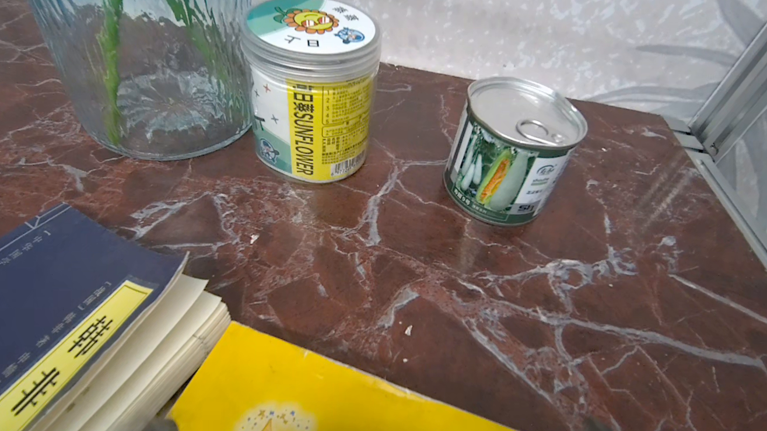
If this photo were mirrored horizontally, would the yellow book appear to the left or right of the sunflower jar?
Left
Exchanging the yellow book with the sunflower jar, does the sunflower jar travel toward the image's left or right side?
Right
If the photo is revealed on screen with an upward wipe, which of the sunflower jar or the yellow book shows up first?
The yellow book
